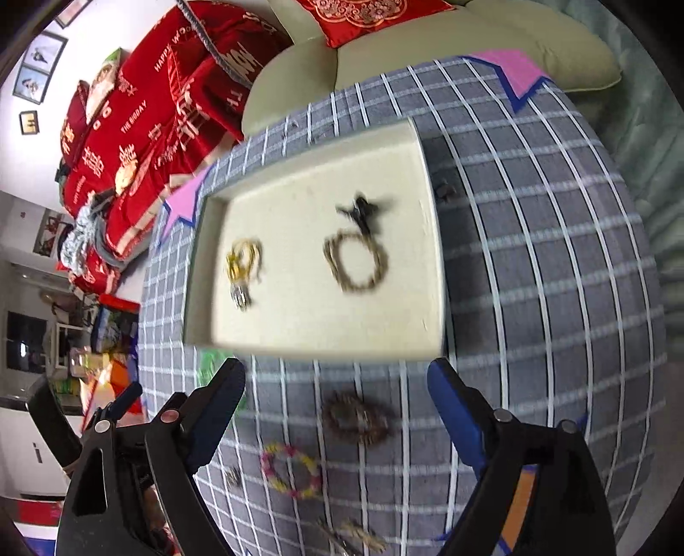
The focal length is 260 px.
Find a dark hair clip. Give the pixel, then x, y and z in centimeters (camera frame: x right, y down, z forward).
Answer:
(445,190), at (9.6, -8.9, 20.4)

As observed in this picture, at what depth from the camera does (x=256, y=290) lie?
278mm

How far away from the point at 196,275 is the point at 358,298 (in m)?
0.220

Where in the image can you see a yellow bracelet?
(244, 259)

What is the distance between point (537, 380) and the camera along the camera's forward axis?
144 millimetres

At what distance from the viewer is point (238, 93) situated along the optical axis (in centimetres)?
57.6

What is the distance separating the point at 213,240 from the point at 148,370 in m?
0.292

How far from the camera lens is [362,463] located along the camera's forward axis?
0.628 ft

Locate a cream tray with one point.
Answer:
(434,274)

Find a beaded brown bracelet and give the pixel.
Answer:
(357, 263)

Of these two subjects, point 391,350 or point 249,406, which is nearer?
point 391,350

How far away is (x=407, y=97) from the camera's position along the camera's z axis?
24.0 centimetres

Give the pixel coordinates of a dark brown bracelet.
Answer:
(357,417)

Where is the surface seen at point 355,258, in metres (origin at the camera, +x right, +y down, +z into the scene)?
(0.017, -0.030, 0.229)

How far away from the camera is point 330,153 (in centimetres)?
25.1

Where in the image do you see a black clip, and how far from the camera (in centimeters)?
(361, 210), 21.6 centimeters

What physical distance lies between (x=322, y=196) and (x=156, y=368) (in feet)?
1.307

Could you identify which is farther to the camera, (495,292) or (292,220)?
(292,220)

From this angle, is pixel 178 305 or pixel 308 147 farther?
pixel 178 305

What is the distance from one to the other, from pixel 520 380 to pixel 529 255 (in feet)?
0.314

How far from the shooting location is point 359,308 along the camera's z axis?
0.719 ft

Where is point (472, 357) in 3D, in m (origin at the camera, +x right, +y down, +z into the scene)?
(0.101, 0.048, 0.172)

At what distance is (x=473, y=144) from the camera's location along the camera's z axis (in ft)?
0.648
